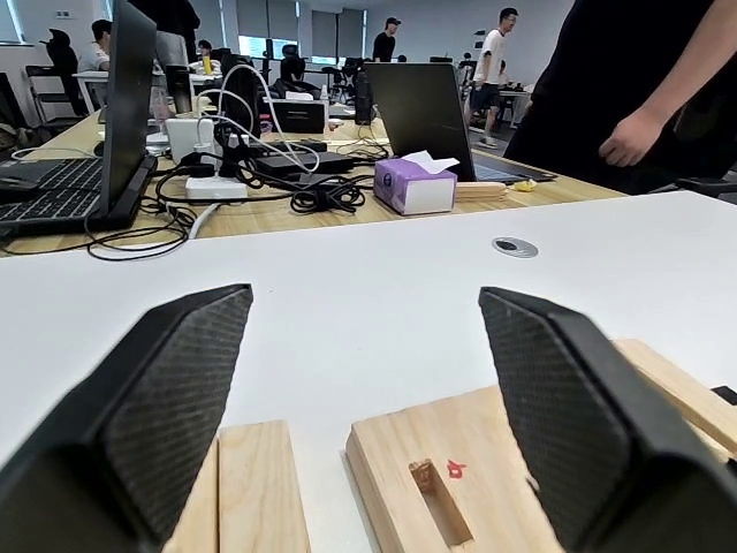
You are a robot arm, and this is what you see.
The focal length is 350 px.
Question: Tell me the distance from the camera to the tissue box at (405, 187). Round it. Say it as you would aloud.
Answer: fifty-five centimetres

Question: Teleop here, how wide is the tissue box at (405, 187) so I can set the jaws? Round it. Say it as you would aloud.
Answer: nine centimetres

Question: longest dimension the tissue box at (405, 187)
Round it. Say it as you would aloud.
Answer: fifteen centimetres

